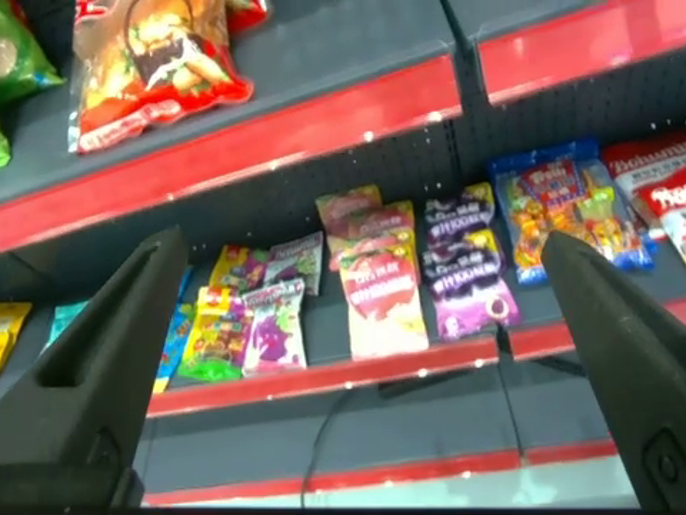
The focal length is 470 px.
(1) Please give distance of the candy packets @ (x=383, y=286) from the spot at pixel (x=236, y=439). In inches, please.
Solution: About 23.3 in.
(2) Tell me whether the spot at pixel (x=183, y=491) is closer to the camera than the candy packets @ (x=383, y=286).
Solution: no
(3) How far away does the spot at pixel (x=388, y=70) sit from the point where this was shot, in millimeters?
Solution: Depth: 331 mm.
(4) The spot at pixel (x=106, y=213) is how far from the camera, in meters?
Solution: Roughly 0.398 m from the viewpoint.
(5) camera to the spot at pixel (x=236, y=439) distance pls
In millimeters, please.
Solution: Approximately 1034 mm.
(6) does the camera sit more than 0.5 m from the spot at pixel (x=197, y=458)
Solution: yes
